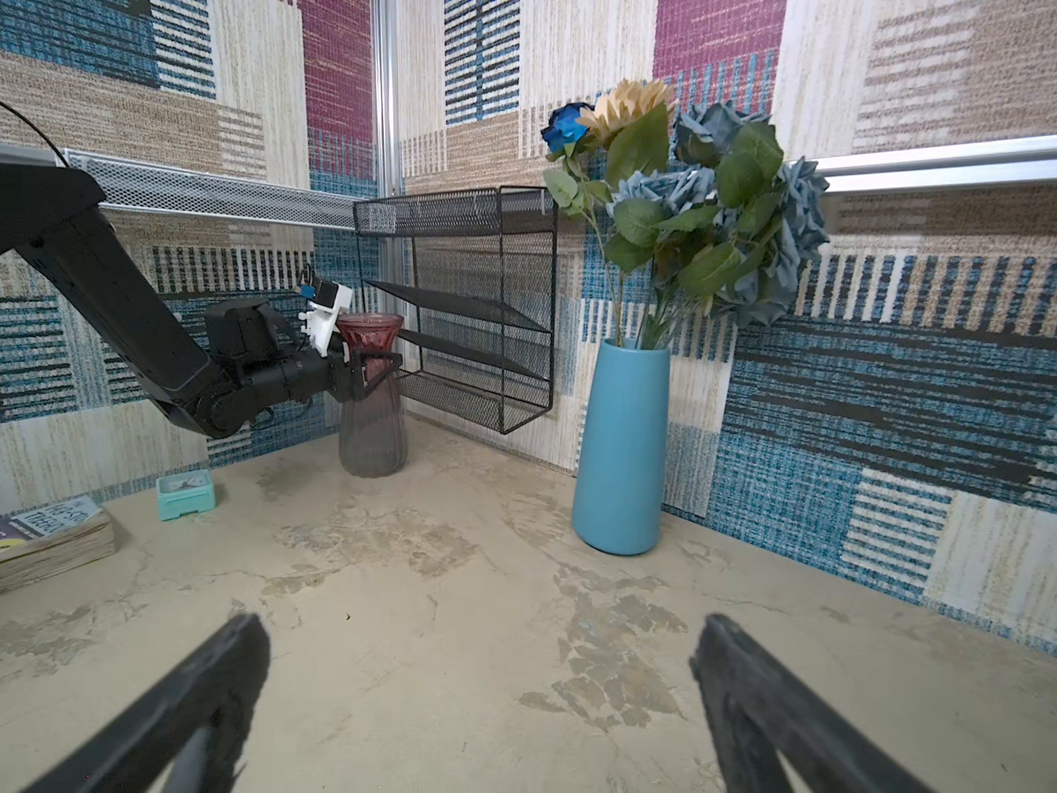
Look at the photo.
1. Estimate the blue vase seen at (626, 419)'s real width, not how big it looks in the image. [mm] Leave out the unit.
85
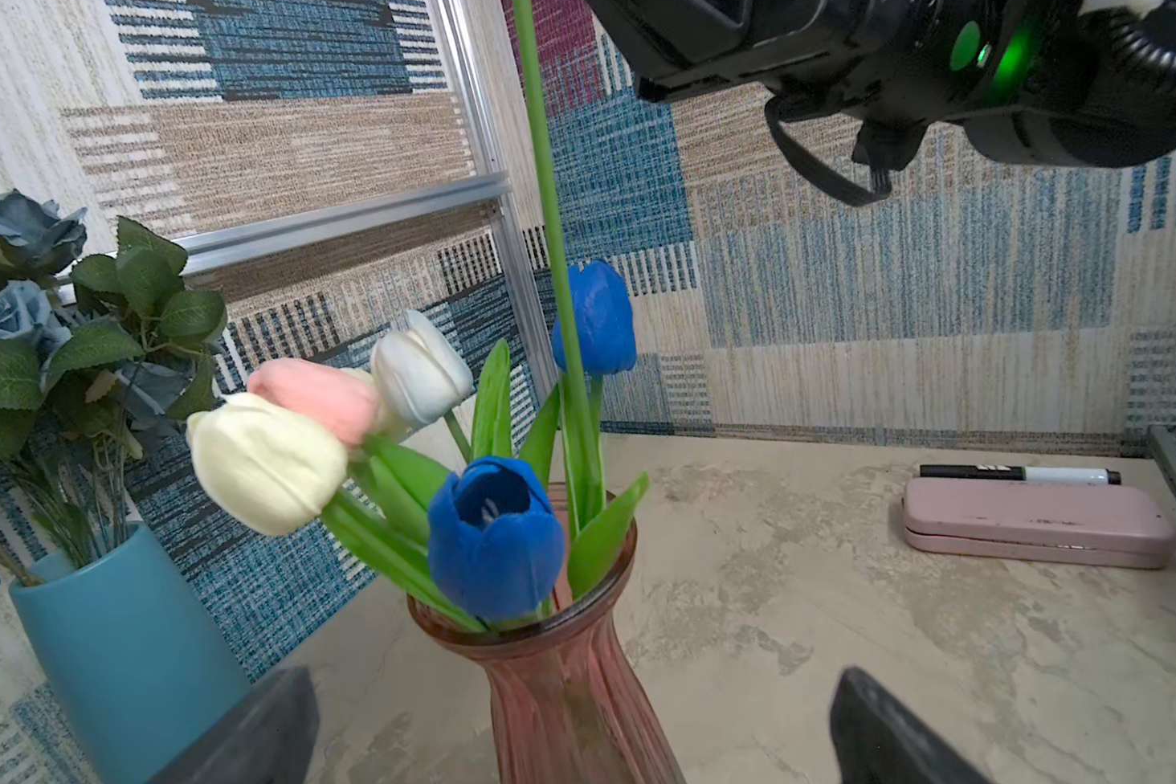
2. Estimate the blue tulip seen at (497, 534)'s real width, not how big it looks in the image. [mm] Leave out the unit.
32
